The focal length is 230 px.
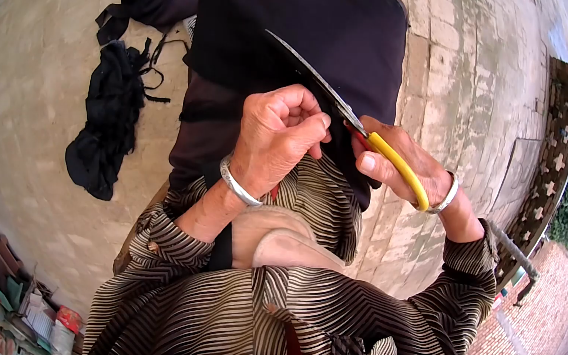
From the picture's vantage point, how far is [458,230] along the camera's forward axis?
208 mm

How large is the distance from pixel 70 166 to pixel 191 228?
3.027 feet

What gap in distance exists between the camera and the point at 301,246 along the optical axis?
28.6 centimetres

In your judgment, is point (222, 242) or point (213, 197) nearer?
point (213, 197)

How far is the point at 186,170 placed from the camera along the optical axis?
0.307 metres

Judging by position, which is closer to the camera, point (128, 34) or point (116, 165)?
point (128, 34)

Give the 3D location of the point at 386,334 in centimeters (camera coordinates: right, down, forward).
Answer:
(10.4, 15.8, 17.2)

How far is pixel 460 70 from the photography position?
0.702 metres

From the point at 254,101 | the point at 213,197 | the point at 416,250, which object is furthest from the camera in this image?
the point at 416,250

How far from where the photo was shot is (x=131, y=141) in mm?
649

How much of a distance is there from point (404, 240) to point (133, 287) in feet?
4.314

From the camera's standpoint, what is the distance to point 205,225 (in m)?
0.220

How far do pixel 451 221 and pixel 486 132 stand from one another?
1.214 metres

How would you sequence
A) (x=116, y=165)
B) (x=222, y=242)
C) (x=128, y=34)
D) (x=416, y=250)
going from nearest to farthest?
(x=222, y=242) → (x=128, y=34) → (x=116, y=165) → (x=416, y=250)

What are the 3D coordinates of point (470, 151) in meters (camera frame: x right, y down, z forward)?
(1.025, -0.132, 0.933)

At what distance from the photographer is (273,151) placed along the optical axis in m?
0.182

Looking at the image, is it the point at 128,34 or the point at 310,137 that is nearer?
the point at 310,137

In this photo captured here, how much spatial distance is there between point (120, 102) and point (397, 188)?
2.545 feet

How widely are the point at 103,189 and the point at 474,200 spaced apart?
207.7cm

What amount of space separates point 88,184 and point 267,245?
86.8 cm

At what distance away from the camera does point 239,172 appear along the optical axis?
0.632ft

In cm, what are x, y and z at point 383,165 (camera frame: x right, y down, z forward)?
(8.1, -0.9, 17.1)

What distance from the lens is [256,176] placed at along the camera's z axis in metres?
0.190
